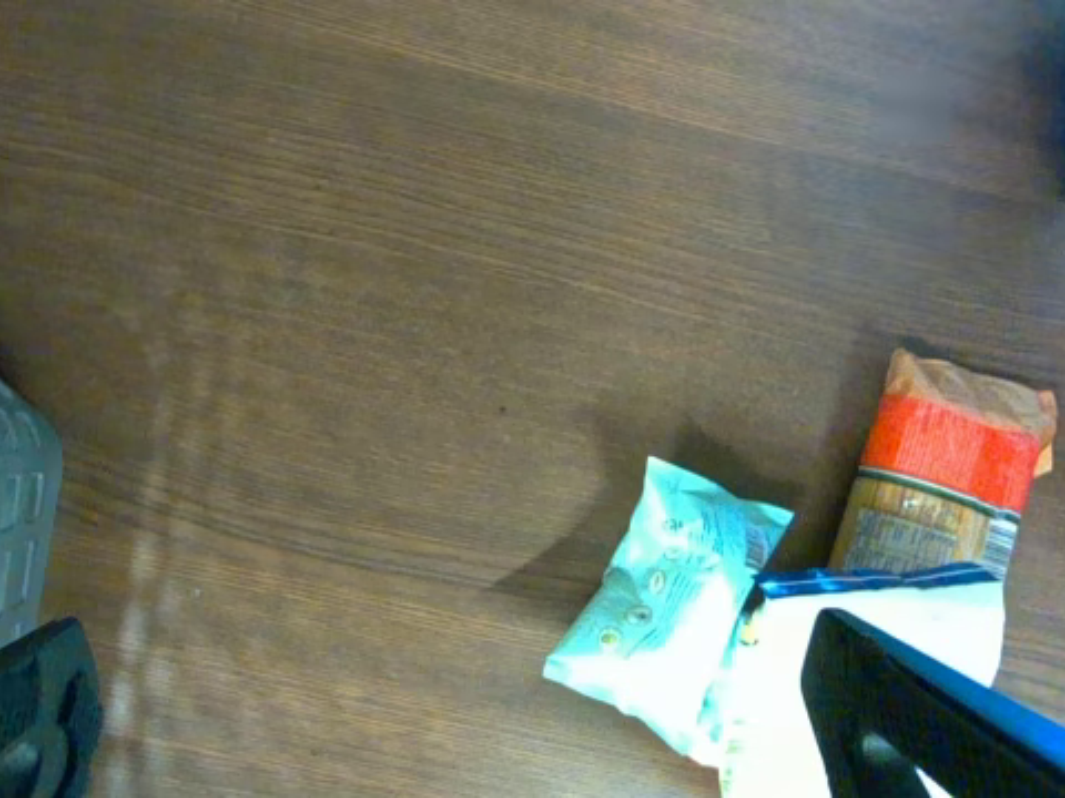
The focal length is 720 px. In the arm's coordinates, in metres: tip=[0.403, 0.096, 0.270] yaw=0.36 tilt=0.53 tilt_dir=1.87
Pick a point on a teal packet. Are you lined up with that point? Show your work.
Teal packet: at (664, 599)
Spot straight below the gripper: (433, 504)
Error right in the picture ≈ 0.109 m
Error up in the picture ≈ -0.041 m
Picture right, in the arm's axes = (cos(yaw), sin(yaw)) = (cos(0.36), sin(0.36)) = (0.936, 0.352)
Picture up, in the arm's axes = (-sin(yaw), cos(yaw)) = (-0.352, 0.936)
Move = error right * picture right + error up * picture up = 0.109 * (0.936, 0.352) + (-0.041) * (-0.352, 0.936) = (0.116, 0.000) m
New position = tip + move = (0.403, 0.096) + (0.116, 0.000) = (0.519, 0.096) m
Distance to move = sqrt(0.116^2 + 0.000^2) = 0.116 m
Lined up (within 0.02 m)? 0.116 >= 0.02, so no
